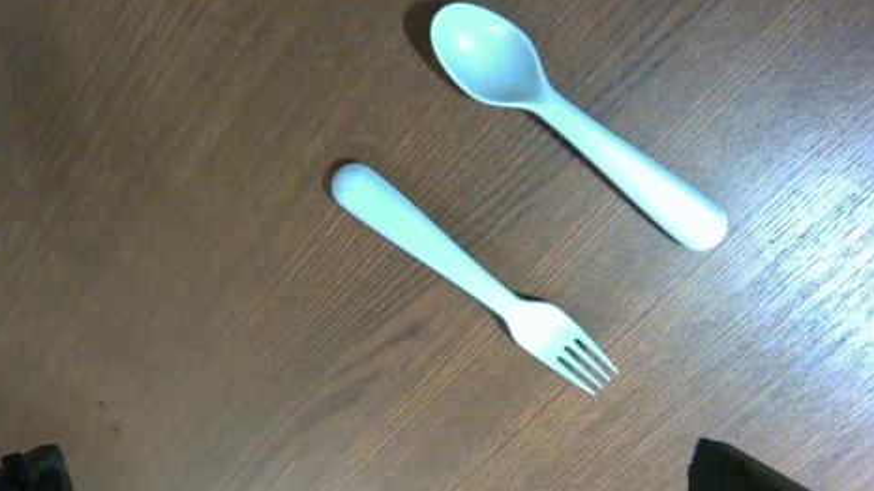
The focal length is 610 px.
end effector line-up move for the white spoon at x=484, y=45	right: 50 mm, then up: 46 mm
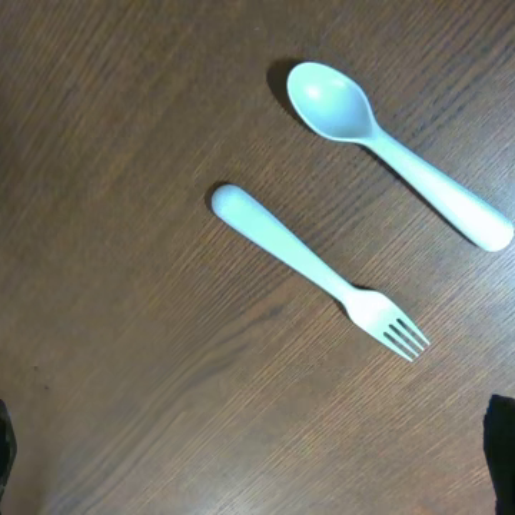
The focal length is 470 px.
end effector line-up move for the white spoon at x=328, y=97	right: 50 mm, then up: 44 mm
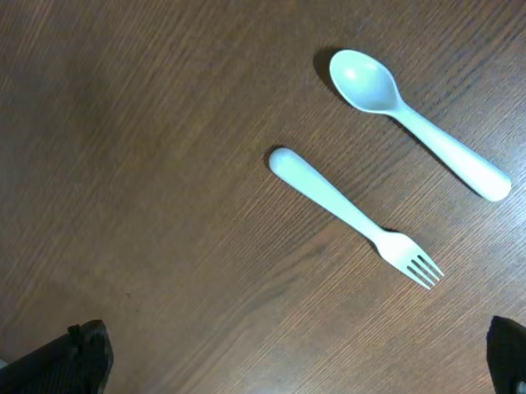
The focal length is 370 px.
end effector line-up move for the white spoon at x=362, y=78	right: 50 mm, then up: 44 mm
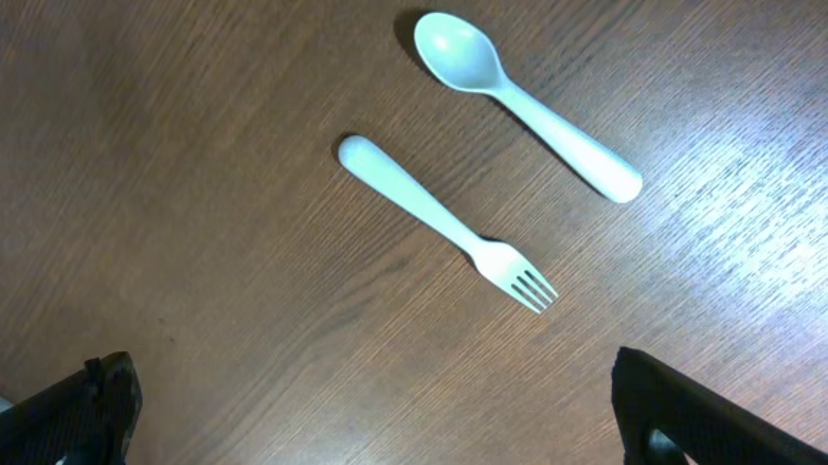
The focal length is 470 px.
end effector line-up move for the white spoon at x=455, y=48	right: 50 mm, then up: 44 mm
